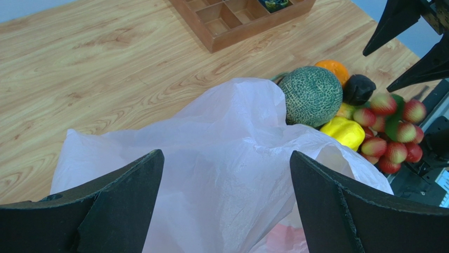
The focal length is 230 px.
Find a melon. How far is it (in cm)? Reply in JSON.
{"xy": [309, 85], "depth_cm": 38.1}
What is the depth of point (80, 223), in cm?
6.6
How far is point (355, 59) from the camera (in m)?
0.608
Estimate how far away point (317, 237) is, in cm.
10.4
